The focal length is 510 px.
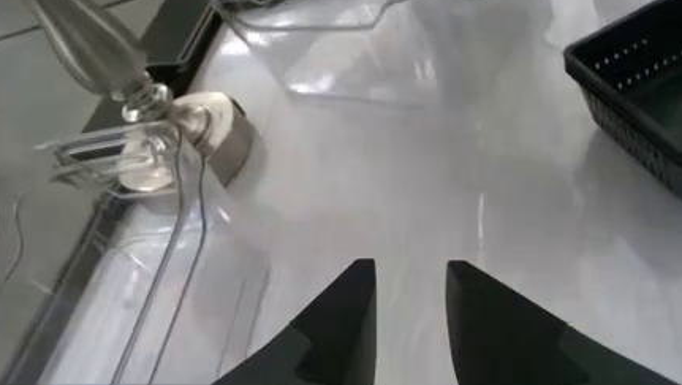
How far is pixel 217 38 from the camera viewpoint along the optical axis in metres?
0.670

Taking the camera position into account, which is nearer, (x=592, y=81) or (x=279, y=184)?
(x=592, y=81)

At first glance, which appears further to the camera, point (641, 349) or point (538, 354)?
point (641, 349)

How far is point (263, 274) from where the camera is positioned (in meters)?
0.396

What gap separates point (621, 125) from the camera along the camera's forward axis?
0.307 m

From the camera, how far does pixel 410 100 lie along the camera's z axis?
1.484 ft

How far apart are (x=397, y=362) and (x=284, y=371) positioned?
266 millimetres

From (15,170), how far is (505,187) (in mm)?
2809

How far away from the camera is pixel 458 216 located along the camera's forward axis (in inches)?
14.14

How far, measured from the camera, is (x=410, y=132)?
1.406 ft

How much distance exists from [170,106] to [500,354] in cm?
44.6

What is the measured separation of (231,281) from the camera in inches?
15.90

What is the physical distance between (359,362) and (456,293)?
0.101 ft

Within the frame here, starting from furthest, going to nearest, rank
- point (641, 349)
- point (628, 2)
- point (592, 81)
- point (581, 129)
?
point (628, 2)
point (581, 129)
point (592, 81)
point (641, 349)

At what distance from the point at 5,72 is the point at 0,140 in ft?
2.623

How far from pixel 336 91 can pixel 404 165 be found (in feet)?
0.438

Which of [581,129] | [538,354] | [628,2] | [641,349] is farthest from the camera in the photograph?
[628,2]

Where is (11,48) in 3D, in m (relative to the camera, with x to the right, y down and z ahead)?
(-2.235, -0.981, 3.564)

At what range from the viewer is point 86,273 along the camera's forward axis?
473 millimetres

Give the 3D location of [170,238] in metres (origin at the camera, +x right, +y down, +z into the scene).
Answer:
(-0.152, 0.041, 0.464)

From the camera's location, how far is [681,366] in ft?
0.820

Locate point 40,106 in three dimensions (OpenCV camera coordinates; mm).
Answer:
(-1638, -467, 2857)

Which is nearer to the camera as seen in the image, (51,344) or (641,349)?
(641,349)
